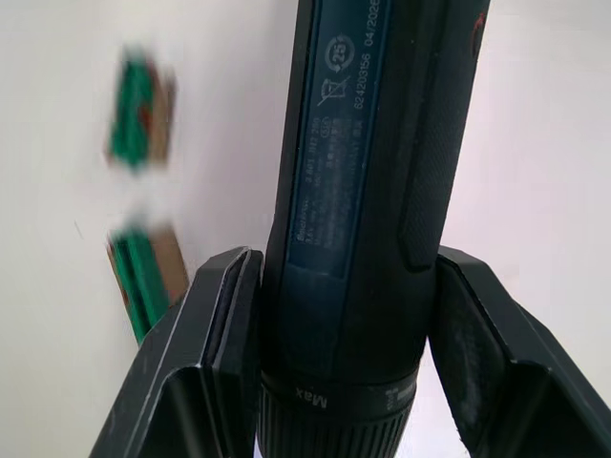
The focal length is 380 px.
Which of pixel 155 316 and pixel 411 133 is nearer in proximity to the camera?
pixel 411 133

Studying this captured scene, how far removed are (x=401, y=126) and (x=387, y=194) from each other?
1.2 cm

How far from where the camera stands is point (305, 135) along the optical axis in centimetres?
7.0

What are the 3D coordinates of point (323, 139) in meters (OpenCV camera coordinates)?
(0.003, -0.016, 0.068)

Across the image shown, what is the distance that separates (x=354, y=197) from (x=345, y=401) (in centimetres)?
4.1

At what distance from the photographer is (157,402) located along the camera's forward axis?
0.05 m

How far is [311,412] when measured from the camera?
76 millimetres

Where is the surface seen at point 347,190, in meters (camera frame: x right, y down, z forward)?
(0.008, -0.006, 0.067)

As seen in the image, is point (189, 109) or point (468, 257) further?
point (189, 109)

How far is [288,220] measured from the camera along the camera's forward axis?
74mm

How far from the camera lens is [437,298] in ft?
0.27

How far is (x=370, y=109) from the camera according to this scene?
6.4cm

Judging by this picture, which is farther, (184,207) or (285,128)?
(184,207)

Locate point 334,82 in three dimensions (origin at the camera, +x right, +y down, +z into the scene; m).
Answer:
(0.005, -0.025, 0.066)

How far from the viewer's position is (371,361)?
0.237 feet

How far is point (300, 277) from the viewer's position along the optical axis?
7.2cm

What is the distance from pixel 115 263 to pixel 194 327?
0.369 ft

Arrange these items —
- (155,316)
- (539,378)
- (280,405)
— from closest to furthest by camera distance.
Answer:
(539,378), (280,405), (155,316)

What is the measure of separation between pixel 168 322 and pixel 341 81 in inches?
2.02

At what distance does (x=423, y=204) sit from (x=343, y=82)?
1.04 inches

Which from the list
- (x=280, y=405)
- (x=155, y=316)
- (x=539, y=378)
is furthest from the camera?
(x=155, y=316)

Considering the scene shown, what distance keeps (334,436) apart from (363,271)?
0.04 meters

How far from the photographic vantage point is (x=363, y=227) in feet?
0.22
